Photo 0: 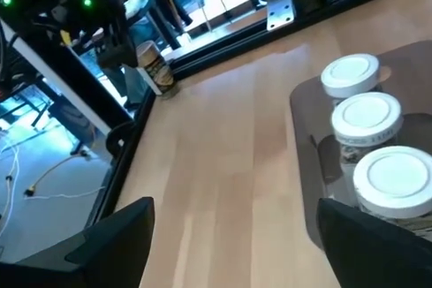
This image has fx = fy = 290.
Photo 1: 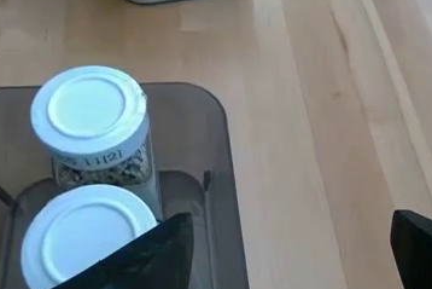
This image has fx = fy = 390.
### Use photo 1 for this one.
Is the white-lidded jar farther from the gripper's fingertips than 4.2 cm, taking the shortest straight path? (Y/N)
Y

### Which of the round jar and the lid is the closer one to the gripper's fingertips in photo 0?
the lid

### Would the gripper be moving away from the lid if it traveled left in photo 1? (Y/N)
N

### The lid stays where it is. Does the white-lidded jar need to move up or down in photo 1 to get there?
down

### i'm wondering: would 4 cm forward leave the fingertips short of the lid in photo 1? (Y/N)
N

